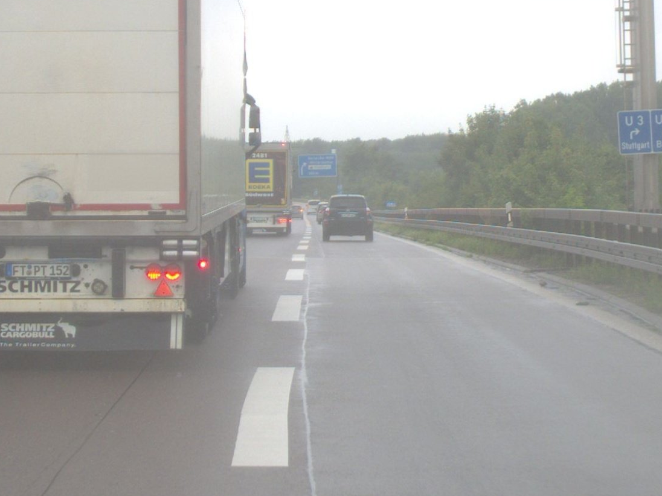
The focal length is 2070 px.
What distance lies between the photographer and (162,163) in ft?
50.3

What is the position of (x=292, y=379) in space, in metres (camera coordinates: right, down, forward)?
(-0.30, 1.01, 16.07)

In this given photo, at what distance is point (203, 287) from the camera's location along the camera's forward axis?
17770mm

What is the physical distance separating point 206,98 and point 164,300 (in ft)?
5.00

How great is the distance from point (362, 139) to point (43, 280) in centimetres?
260

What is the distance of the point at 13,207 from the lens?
50.4ft

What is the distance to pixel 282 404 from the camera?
1504 centimetres

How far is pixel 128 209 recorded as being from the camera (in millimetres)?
15403

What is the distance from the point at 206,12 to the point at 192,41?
0.24 meters

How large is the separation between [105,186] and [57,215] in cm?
42

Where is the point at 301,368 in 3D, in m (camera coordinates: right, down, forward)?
(-0.22, 0.89, 15.43)

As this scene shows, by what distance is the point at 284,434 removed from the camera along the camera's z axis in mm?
12506

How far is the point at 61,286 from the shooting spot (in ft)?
50.4

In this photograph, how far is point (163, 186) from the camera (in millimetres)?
15338

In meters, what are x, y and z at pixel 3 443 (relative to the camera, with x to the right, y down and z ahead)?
(-1.92, 1.14, 12.13)

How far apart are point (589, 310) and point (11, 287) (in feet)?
38.0

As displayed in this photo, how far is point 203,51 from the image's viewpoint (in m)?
15.3
